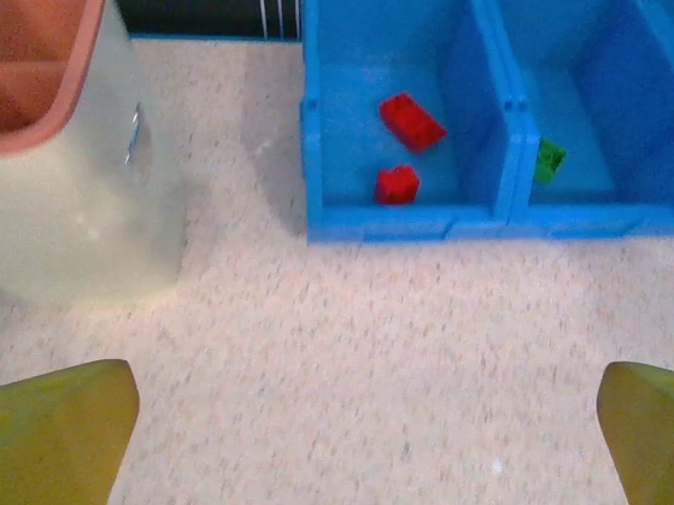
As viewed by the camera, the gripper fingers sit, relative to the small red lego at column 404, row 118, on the left.
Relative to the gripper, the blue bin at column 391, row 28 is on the right.
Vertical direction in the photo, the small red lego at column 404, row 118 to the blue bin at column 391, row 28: up.
